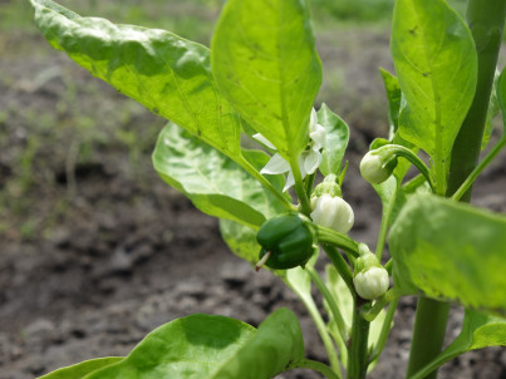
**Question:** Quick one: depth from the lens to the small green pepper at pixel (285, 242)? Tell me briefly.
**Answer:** Roughly 25.8 cm.

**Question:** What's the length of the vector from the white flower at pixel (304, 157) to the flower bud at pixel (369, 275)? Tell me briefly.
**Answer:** approx 4.8 cm

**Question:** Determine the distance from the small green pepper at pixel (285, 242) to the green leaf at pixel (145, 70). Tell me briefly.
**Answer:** Looks like 7.2 cm.

